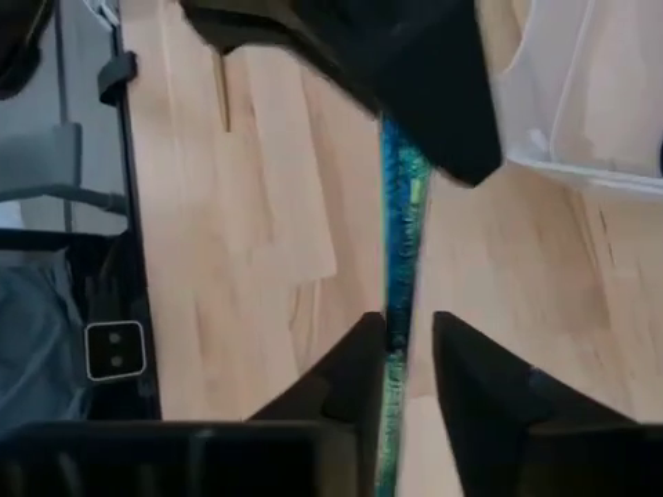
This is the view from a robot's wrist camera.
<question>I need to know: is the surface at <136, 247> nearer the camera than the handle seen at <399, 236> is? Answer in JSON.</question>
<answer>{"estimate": false}</answer>
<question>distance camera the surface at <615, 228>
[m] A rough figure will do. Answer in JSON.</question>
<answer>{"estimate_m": 0.19}</answer>
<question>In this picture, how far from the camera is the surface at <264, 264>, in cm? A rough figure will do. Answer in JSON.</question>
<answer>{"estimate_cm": 31}</answer>
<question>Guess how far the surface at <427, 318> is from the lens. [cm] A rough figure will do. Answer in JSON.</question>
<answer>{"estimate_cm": 24}</answer>
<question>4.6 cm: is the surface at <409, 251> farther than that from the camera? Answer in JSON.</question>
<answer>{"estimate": true}</answer>
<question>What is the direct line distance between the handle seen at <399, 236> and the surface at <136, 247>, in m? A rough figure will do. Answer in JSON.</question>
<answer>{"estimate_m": 0.35}</answer>
